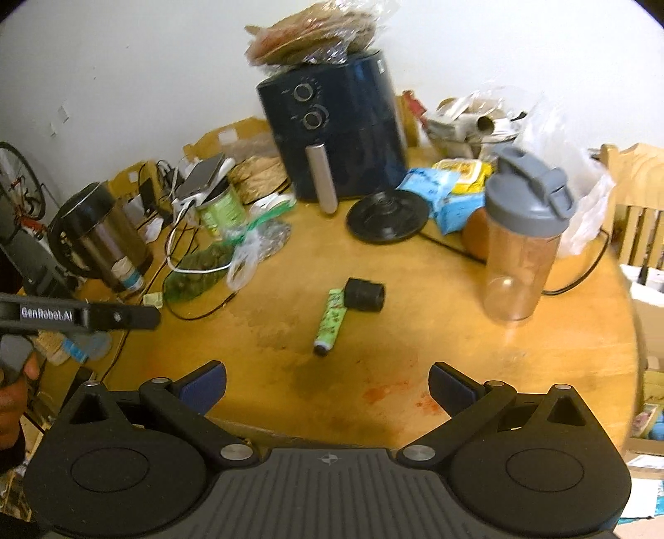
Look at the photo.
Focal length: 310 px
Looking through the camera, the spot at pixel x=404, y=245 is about 48.8 centimetres away.
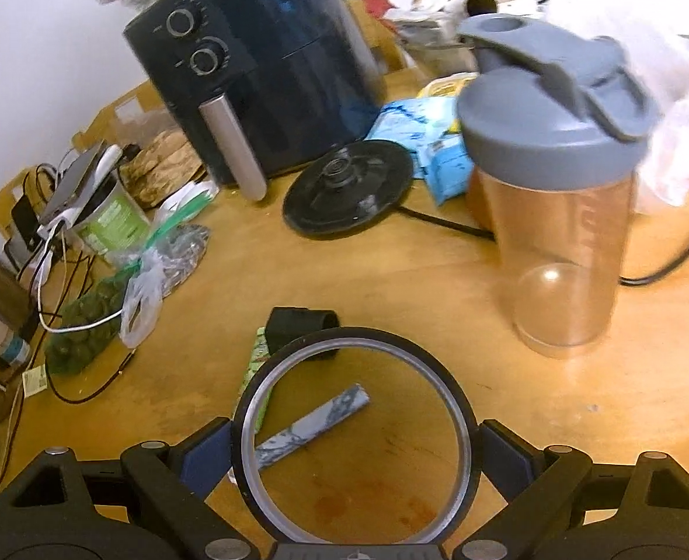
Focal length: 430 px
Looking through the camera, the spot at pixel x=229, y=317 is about 42.1 centimetres away.
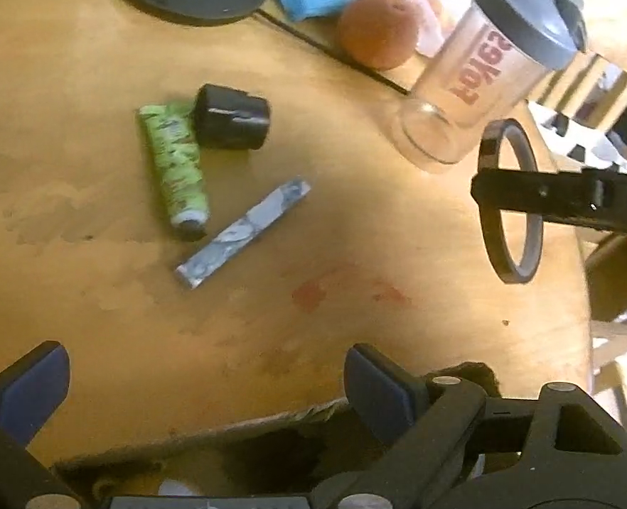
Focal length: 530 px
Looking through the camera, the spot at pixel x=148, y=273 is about 30.4 centimetres away.
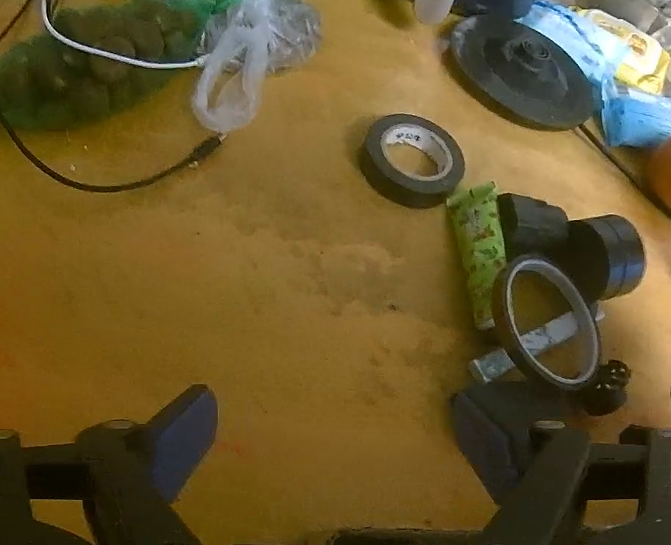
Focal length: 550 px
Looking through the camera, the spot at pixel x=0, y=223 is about 28.7 centimetres away.
